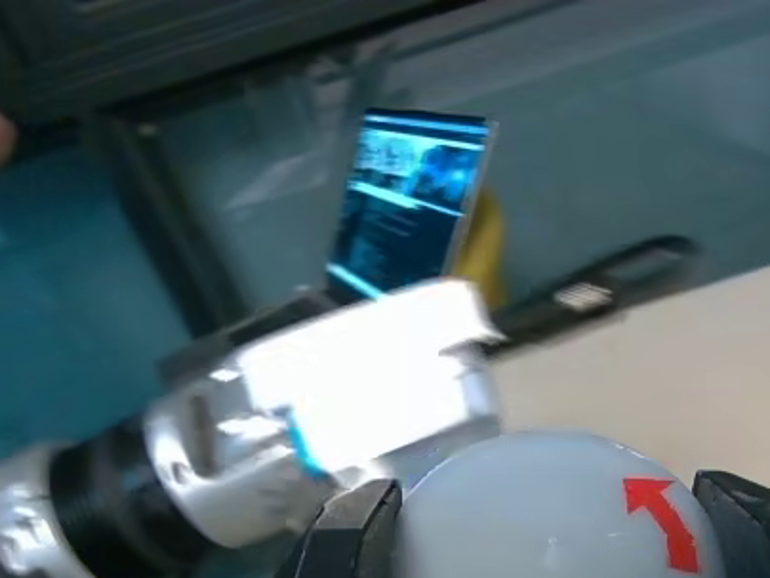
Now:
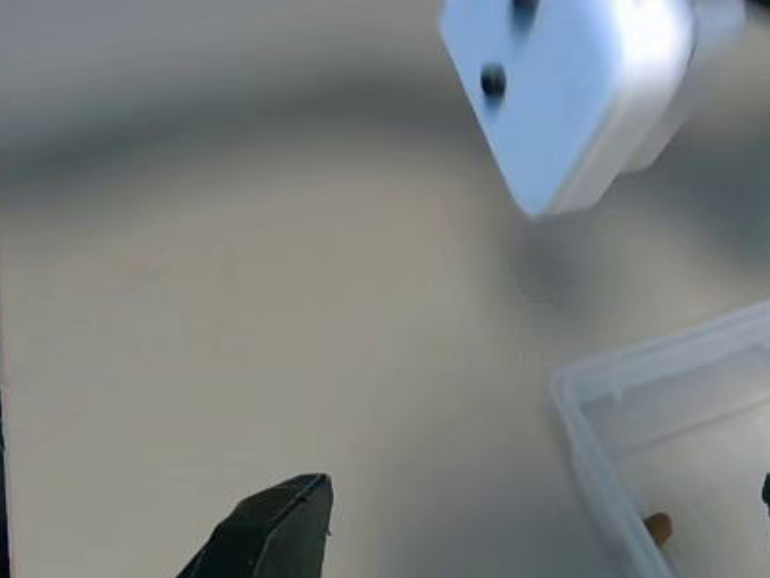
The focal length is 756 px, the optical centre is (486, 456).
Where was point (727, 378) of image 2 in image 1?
out of view
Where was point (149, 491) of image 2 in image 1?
out of view
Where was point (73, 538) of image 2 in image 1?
out of view
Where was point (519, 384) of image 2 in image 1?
out of view
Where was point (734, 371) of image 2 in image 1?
out of view
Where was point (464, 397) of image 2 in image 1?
out of view
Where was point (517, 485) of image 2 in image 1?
out of view
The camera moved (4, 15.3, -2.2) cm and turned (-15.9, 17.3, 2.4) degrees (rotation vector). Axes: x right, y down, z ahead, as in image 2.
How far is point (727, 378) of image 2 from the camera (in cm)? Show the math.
Match in image 1: out of view, so can't triangulate
Depth by eye ~ 28.1 cm
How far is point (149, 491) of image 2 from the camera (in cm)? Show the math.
Match in image 1: out of view, so can't triangulate
Depth by eye ~ 27.5 cm
